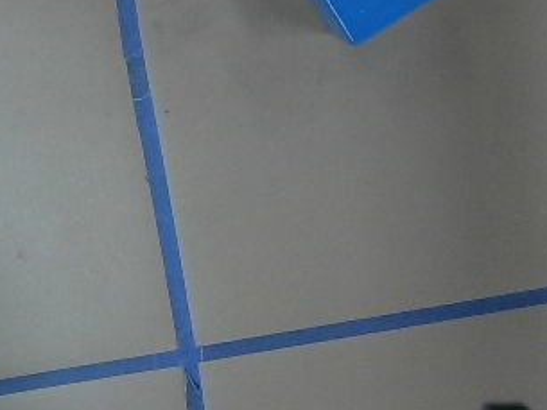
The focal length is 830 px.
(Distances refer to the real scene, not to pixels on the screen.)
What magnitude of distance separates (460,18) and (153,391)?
27.2cm

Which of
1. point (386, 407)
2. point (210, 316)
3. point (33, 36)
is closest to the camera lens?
point (33, 36)

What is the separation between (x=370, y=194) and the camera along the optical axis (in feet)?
1.565

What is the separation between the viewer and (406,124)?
46.7 cm

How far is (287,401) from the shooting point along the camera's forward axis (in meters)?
0.510

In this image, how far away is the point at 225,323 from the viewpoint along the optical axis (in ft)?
1.604

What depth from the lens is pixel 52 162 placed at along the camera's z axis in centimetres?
44.5

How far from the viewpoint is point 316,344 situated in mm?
501

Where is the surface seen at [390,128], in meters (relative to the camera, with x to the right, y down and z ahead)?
(0.063, -0.043, 0.467)

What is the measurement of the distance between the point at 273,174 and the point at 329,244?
0.052 m

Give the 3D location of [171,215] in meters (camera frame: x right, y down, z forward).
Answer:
(-0.057, 0.006, 0.464)

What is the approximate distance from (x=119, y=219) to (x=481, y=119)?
0.676ft

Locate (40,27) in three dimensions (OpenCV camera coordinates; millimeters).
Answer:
(-122, -93, 422)

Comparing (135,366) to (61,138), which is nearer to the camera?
(61,138)

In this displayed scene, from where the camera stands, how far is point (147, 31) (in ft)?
1.413

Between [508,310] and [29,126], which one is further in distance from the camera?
[508,310]

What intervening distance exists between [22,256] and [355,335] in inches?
7.76

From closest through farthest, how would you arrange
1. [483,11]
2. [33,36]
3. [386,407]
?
[33,36] → [483,11] → [386,407]

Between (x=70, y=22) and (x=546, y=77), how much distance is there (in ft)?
0.845

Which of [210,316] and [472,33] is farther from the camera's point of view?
[210,316]

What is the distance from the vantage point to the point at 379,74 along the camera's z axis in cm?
45.6

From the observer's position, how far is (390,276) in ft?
1.622

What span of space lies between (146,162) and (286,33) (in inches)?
4.05
